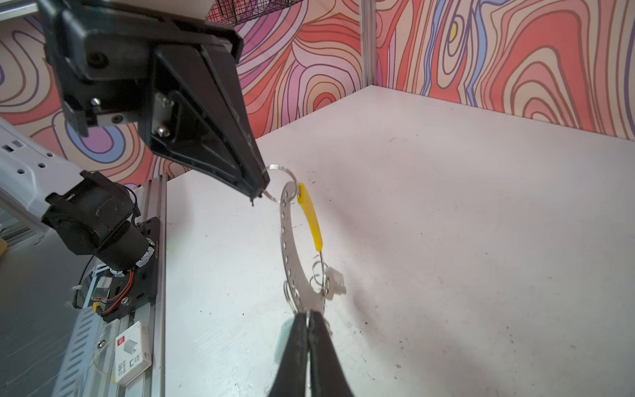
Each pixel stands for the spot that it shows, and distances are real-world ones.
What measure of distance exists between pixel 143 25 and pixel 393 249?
0.307 meters

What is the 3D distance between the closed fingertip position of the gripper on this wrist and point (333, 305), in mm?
183

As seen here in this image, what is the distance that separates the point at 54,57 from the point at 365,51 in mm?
813

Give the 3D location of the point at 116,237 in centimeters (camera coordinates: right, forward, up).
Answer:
(-28.6, 33.7, -5.6)

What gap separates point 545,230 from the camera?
0.878ft

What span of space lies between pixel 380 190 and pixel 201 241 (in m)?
0.325

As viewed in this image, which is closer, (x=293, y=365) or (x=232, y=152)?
(x=293, y=365)

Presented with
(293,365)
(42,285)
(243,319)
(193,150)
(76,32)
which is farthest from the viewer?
(42,285)

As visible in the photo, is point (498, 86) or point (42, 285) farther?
point (498, 86)

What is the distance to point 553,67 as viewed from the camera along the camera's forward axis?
0.405 m

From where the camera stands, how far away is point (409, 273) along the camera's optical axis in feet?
0.878

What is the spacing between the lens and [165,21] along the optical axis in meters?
0.117

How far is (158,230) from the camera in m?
0.435

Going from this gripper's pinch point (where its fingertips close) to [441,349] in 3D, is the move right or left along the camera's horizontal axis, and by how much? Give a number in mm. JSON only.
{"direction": "right", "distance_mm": 131}

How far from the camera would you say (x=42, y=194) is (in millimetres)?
264

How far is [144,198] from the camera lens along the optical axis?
1.810ft

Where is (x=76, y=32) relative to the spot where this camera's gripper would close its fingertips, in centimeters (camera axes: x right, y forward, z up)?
(-8.7, -0.8, 11.1)

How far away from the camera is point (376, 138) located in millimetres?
508

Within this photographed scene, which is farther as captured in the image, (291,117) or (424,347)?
(291,117)

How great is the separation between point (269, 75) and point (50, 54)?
616 millimetres

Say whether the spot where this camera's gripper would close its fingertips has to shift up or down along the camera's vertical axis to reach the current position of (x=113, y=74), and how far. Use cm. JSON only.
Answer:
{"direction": "up", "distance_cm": 10.3}

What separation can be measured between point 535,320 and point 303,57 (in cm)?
72.0

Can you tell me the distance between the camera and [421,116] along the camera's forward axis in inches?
20.95

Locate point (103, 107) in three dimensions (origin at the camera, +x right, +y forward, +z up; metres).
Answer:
(-0.114, 0.126, 0.048)

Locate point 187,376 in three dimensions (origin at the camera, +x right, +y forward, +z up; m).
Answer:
(-0.128, 0.243, -0.184)

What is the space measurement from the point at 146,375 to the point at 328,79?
78.0cm

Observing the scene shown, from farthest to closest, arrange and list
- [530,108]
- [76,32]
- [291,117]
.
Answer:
1. [291,117]
2. [530,108]
3. [76,32]
